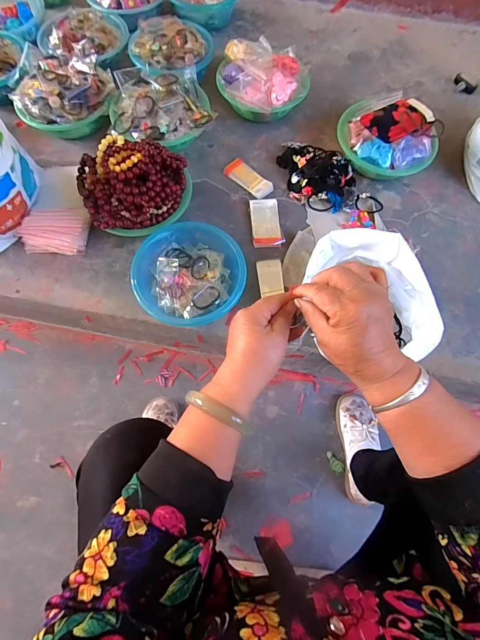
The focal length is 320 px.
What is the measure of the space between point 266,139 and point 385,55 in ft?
1.796

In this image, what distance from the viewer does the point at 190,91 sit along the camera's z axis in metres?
0.796

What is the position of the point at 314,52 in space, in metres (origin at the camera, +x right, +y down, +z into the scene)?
(0.232, -0.832, 1.001)

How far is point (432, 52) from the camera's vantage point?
1038mm

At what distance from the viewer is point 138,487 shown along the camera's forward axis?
27.7cm

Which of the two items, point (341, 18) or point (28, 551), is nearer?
point (28, 551)

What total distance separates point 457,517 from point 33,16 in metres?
1.513

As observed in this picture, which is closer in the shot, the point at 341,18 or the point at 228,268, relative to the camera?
the point at 228,268

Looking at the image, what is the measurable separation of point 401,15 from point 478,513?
1524mm

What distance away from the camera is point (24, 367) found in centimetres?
83.1

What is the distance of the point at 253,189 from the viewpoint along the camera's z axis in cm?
79.5

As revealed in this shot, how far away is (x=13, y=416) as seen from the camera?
0.789 metres

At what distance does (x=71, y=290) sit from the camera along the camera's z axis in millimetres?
707

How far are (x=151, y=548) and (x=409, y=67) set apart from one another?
1367mm

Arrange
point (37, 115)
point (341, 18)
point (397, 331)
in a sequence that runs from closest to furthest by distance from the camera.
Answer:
point (397, 331) → point (37, 115) → point (341, 18)

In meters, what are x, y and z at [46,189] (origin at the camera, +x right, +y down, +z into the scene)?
(-0.459, -0.309, 0.764)

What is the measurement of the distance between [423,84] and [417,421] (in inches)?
44.39

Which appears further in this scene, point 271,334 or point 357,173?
point 357,173

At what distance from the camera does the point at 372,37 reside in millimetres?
1042

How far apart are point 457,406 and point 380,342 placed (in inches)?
3.71

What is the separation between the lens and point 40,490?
2.436 feet

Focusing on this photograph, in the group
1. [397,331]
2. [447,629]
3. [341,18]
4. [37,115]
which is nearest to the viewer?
[447,629]

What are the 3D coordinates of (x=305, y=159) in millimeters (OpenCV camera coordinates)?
(158, -390, 782)
